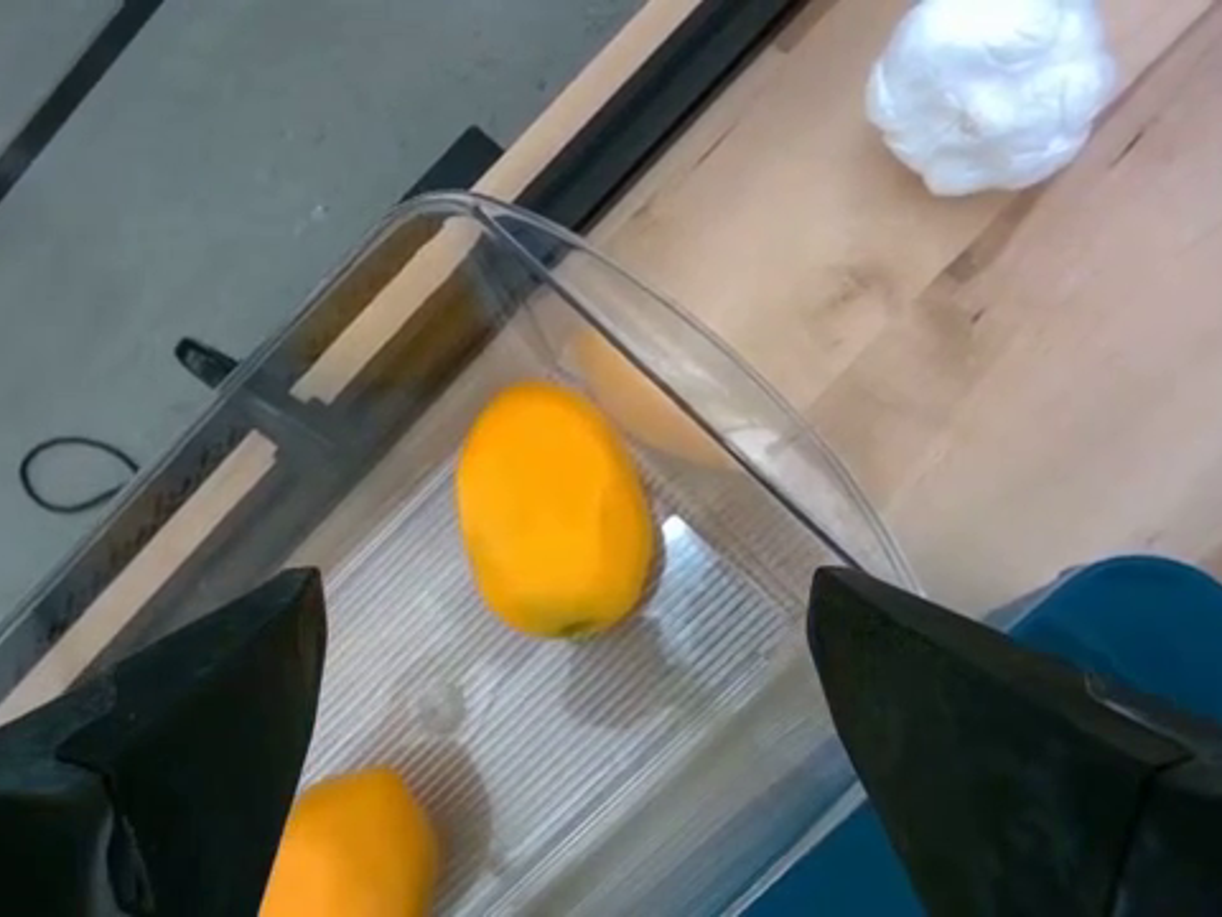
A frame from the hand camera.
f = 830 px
> Suppose the fingers open to 2cm. Is the orange fruit located at (561,543) too wide to slip between them? True or false?
true
> Direction check: does moving the garlic located at (996,72) to the orange fruit located at (561,543) mean going left or right in the image?
left
> To get the orange fruit located at (561,543) to the garlic located at (996,72), which way does it have to go in the frame: down or up?
up
